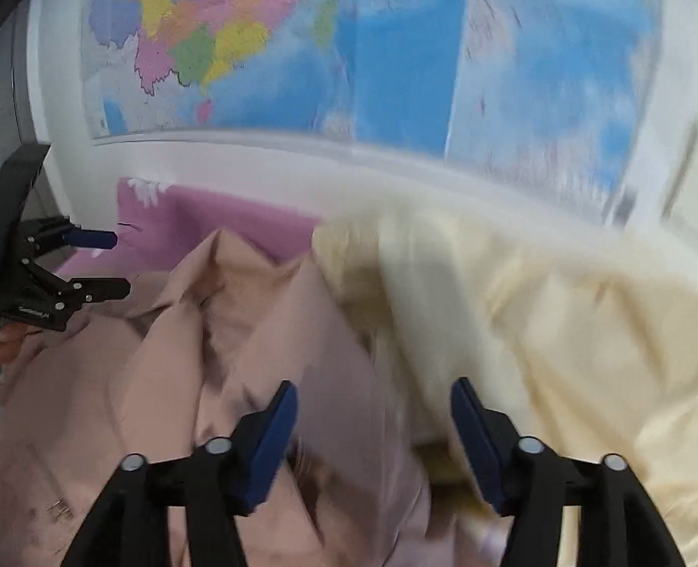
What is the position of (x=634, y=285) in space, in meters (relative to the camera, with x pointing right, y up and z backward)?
(0.232, 0.003, -0.173)

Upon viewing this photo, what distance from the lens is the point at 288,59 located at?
0.224 meters

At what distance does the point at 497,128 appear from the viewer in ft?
0.629

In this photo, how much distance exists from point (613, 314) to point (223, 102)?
16.91 inches

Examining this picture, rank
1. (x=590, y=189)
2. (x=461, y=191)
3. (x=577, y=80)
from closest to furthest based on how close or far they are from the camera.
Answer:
1. (x=577, y=80)
2. (x=590, y=189)
3. (x=461, y=191)

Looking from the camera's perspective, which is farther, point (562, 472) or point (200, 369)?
point (200, 369)

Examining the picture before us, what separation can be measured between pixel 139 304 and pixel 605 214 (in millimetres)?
444

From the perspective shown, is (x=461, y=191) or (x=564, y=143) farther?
(x=461, y=191)

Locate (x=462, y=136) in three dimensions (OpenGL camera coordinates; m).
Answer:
(0.086, 0.116, -0.211)

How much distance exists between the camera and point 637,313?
6.29 inches

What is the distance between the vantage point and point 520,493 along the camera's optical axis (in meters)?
0.055

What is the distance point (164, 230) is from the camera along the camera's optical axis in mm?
464

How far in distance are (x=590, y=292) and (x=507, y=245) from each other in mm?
77

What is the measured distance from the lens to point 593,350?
14.9 centimetres

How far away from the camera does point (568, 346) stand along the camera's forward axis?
0.153m

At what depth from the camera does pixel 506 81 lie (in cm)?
16.3

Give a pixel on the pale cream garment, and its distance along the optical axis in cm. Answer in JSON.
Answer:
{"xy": [573, 322], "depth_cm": 16.4}

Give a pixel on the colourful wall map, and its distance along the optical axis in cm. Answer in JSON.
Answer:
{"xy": [319, 44], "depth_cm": 20.3}

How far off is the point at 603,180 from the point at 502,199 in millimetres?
92
